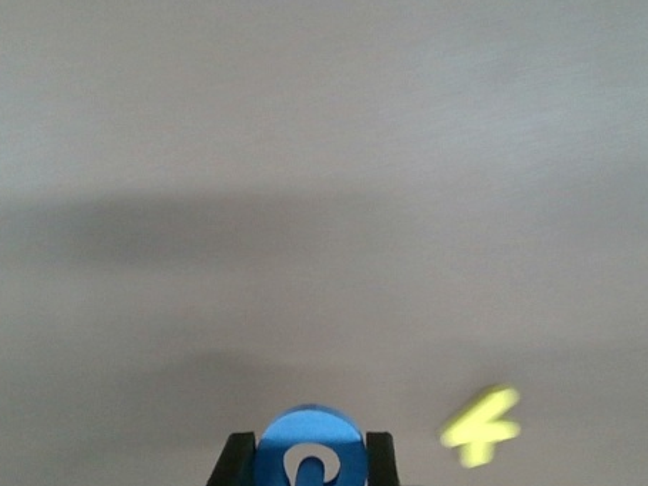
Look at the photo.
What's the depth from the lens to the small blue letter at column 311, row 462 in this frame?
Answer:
151 mm
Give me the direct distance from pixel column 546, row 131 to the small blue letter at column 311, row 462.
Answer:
163 mm
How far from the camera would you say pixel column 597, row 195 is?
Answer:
230 mm
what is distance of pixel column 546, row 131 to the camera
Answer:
228 mm
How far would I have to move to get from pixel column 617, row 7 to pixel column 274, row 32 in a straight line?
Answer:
139 mm
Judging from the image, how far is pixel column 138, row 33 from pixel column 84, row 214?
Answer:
78 mm
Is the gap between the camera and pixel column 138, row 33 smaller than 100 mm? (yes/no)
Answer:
no
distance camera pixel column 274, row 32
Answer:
225 mm
